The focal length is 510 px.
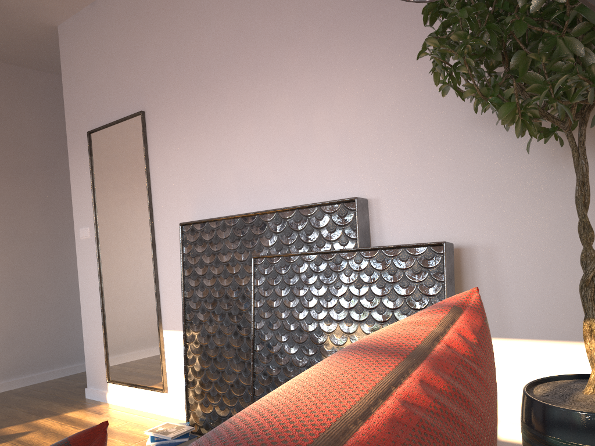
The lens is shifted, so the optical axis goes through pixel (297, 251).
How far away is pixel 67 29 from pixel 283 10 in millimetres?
2176

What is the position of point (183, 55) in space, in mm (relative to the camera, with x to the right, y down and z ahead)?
(-686, -1183, 3107)

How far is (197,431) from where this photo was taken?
298 centimetres

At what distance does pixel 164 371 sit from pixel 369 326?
1.75 meters

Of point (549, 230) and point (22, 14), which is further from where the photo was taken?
point (22, 14)

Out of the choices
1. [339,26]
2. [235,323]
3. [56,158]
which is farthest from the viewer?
[56,158]

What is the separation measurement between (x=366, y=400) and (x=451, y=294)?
179cm

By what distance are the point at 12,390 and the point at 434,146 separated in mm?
4179

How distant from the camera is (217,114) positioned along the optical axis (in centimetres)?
295

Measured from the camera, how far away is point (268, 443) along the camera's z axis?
0.23 meters

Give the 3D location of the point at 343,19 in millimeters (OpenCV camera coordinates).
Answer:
(215, -1080, 2396)

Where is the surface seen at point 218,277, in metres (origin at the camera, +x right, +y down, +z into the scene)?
(-0.44, 0.15, 2.88)

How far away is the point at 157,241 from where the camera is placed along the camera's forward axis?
3364 millimetres

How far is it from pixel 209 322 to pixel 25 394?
93.5 inches

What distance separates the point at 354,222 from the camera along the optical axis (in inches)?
91.2

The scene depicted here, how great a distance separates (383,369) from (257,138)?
8.33ft

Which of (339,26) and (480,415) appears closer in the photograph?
(480,415)

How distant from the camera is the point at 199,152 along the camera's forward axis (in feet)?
10.1

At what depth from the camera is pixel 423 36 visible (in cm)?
216

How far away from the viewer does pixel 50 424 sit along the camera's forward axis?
3422mm

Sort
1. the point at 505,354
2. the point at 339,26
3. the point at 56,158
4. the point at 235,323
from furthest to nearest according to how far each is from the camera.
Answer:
the point at 56,158 > the point at 235,323 > the point at 339,26 > the point at 505,354

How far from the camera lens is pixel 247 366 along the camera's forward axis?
2.73 m
